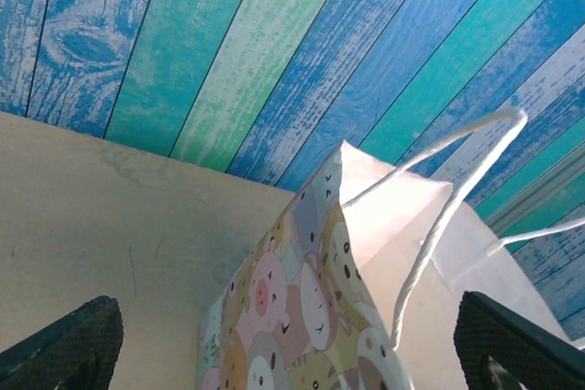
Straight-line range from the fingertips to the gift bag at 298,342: 13 cm.
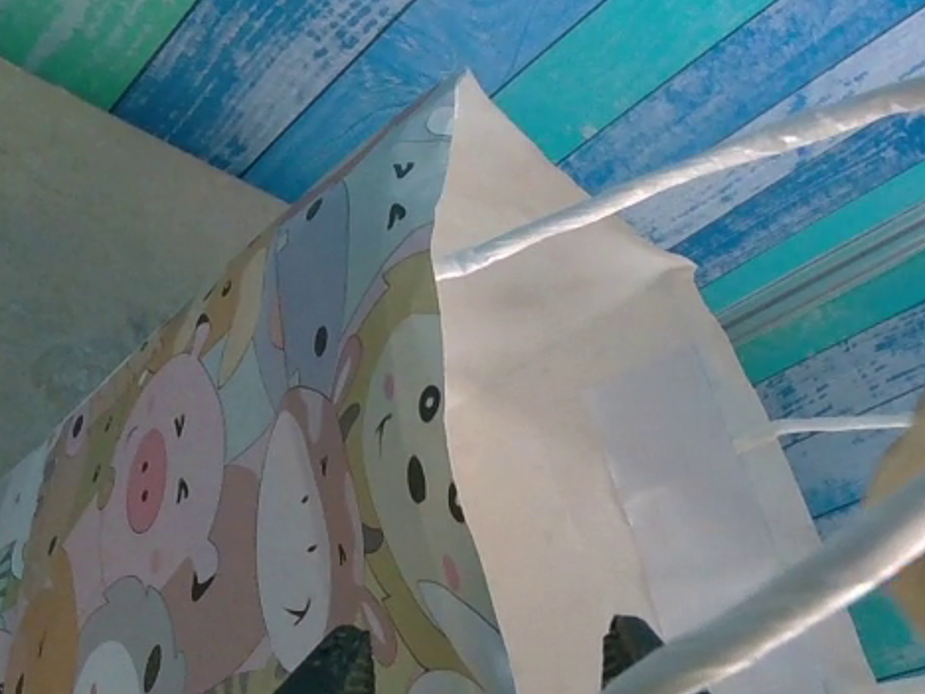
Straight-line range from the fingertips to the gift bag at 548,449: 17 cm.
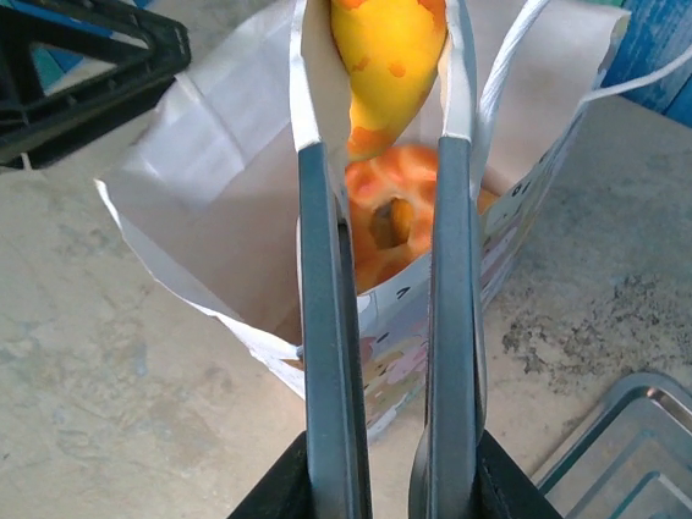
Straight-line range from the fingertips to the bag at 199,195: 18 cm.
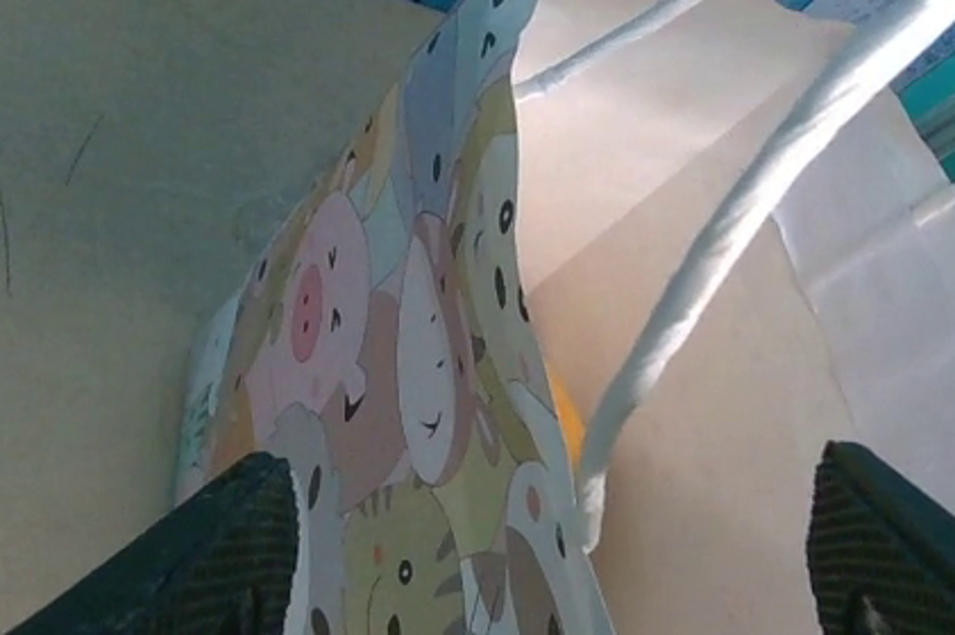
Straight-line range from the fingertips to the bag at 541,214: 22 cm.
